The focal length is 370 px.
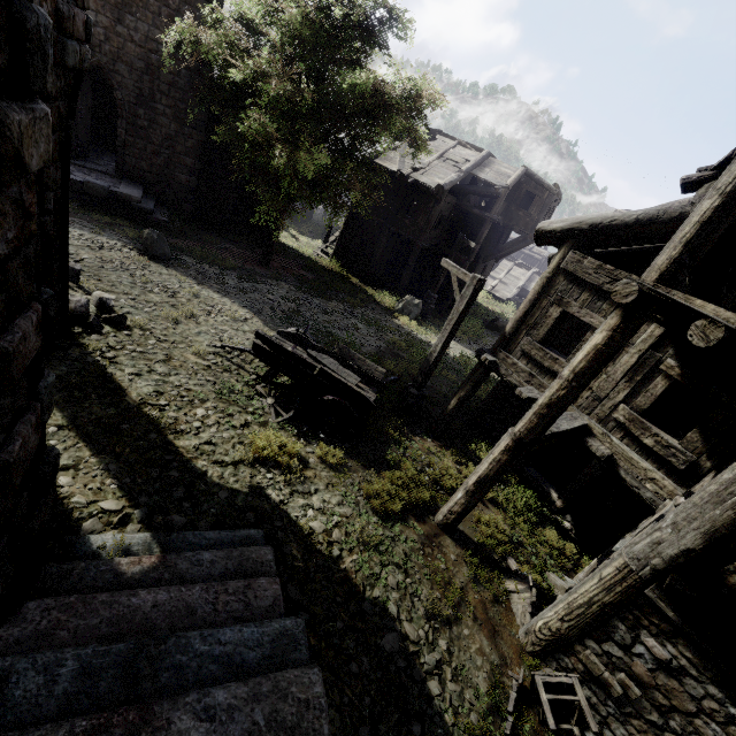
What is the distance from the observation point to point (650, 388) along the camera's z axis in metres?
6.81

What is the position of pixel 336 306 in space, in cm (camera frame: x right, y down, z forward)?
(-147, -286, 1709)

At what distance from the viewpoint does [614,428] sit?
7281mm

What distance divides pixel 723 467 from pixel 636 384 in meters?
1.83

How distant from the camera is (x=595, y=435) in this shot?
7.48 metres

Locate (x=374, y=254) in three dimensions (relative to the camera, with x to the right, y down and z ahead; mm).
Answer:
(389, -6974, 22656)

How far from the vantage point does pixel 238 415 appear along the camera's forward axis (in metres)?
7.49

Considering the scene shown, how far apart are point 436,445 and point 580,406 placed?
378 centimetres

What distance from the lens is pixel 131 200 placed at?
15.8 m

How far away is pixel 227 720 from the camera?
2561 millimetres

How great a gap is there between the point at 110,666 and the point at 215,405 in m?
4.98

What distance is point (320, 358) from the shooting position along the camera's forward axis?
369 inches

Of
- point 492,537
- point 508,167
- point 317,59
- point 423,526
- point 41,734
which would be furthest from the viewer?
point 508,167

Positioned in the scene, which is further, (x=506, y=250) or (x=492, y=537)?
(x=506, y=250)

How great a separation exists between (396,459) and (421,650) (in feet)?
13.0

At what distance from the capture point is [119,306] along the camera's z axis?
916 centimetres

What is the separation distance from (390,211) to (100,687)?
22445mm

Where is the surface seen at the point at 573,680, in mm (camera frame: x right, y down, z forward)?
(2772, 4216, 4969)

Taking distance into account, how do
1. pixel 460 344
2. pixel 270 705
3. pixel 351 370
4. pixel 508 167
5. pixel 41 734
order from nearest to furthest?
1. pixel 41 734
2. pixel 270 705
3. pixel 351 370
4. pixel 460 344
5. pixel 508 167

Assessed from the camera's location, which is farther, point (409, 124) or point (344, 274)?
point (344, 274)

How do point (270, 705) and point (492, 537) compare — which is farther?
point (492, 537)

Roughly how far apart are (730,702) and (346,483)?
562 cm

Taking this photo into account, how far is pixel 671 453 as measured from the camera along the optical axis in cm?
652
